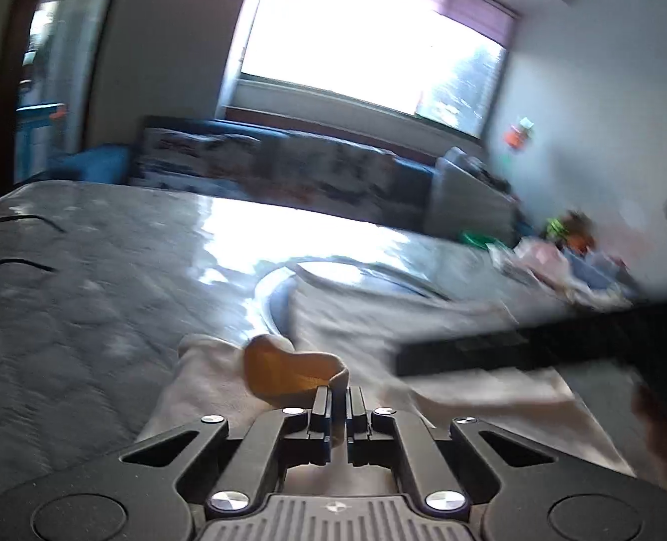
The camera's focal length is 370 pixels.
Operator: distance camera the spot at pixel (496,15)
Robot: Maybe 2.39m.
Operator: How far from the camera would you say the spot at pixel (448,234) is?
Robot: That's 2.03m.
Operator: how far away is the spot at pixel (170,381) from the spot at pixel (496,15)
Robot: Around 3.49m, point to point.
Operator: Tell me the distance from the viewpoint to the spot at pixel (530,359).
Robot: That's 0.10m.
Operator: How far from the camera would you say the spot at pixel (474,76) is?
Robot: 2.67m, roughly.
